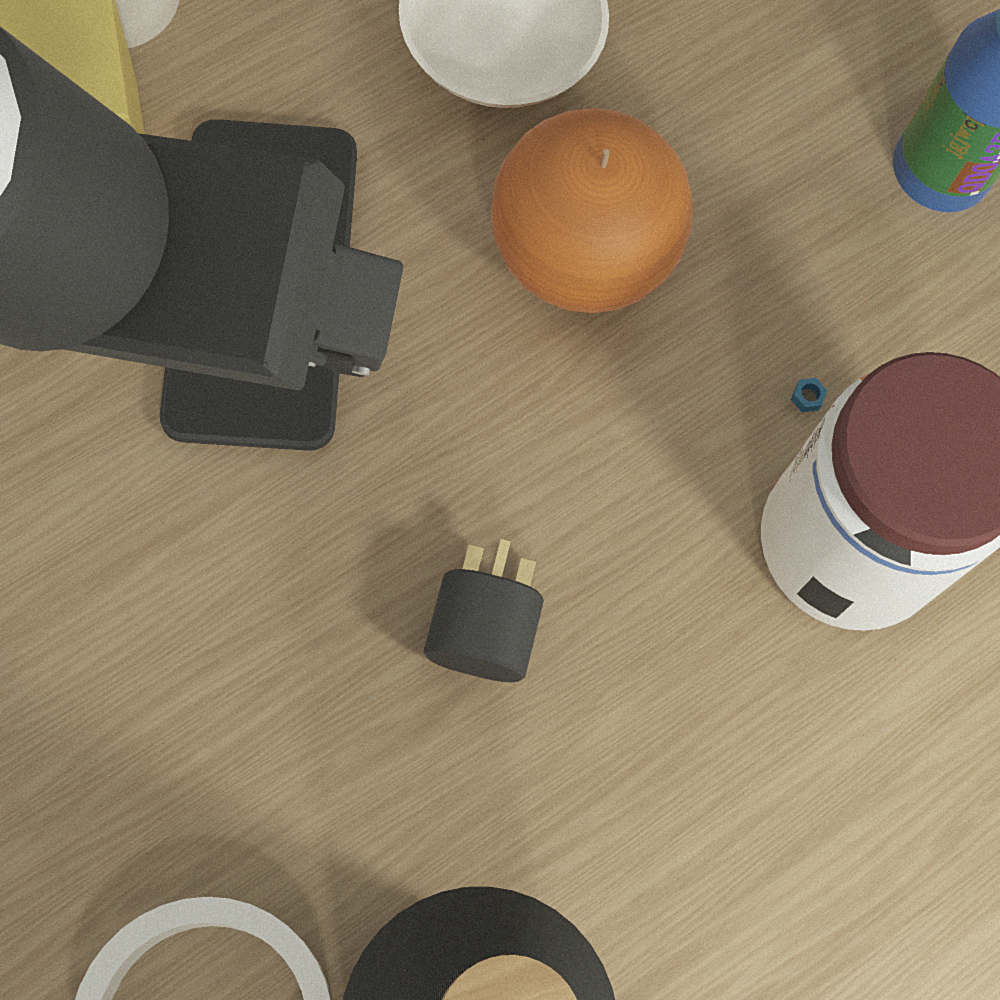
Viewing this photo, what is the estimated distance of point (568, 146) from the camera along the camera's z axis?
65.4 centimetres

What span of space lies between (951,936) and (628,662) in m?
0.165

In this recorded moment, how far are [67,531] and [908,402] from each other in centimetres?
33.6

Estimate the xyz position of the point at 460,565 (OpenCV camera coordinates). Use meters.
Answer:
(-0.016, 0.027, 0.676)

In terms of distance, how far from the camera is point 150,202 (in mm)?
364

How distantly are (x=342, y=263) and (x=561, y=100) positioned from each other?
0.372 metres

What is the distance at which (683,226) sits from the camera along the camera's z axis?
668 mm

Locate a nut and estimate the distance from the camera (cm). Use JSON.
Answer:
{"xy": [813, 387], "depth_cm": 70.7}

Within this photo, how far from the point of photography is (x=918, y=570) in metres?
0.586

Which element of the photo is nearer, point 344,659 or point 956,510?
point 956,510

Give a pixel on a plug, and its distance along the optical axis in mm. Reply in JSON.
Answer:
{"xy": [485, 619], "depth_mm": 634}

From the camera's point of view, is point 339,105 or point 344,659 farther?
point 339,105

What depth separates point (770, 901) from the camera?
64.3 centimetres

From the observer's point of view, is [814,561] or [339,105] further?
[339,105]

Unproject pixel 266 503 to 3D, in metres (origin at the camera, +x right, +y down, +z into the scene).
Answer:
(-0.096, 0.001, 0.679)

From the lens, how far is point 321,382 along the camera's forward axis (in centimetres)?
68.8

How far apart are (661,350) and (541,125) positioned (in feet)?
0.363

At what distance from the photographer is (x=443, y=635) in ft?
2.079

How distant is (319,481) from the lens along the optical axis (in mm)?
683
